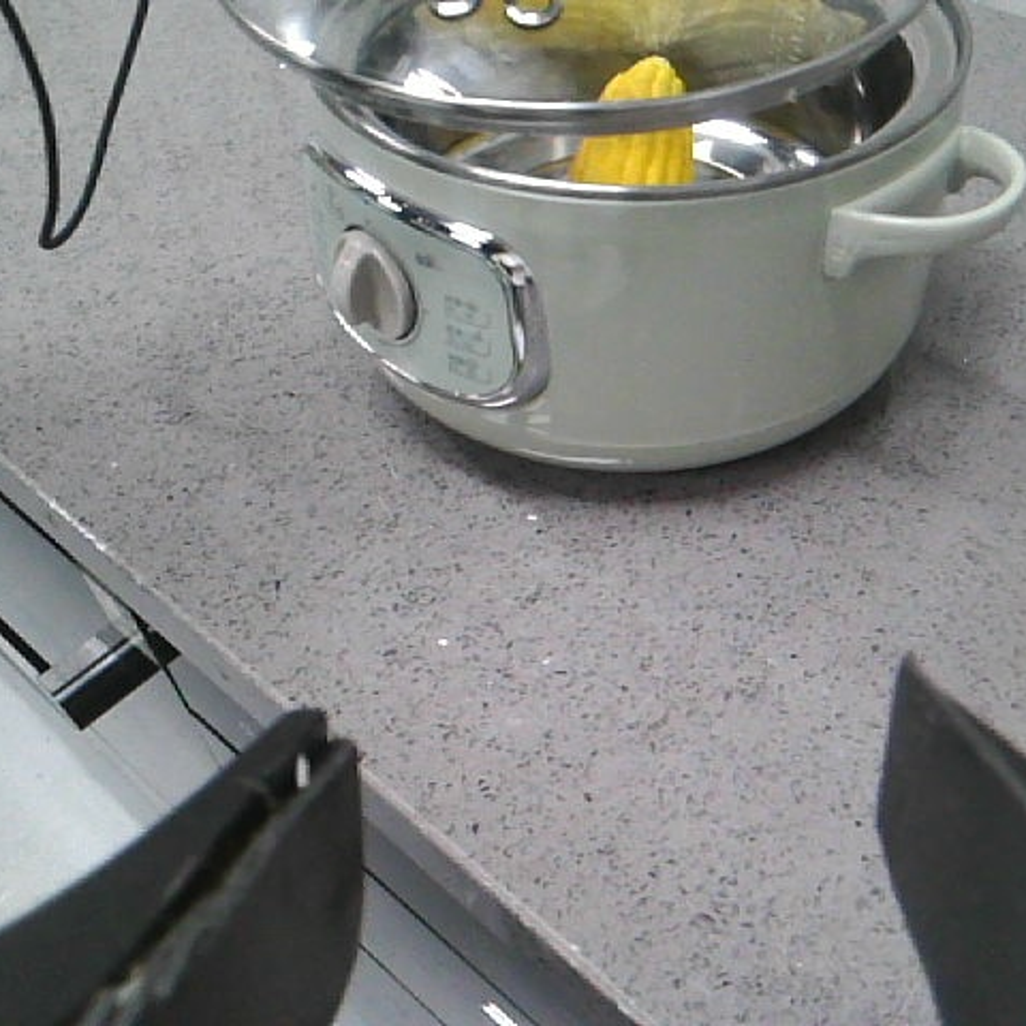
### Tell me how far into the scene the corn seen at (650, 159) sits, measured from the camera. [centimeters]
40.0

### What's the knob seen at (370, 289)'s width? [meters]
0.036

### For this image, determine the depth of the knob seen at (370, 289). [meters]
0.354

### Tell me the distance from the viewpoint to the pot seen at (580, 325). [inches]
13.2

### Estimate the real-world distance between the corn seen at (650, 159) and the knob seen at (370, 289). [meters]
0.122

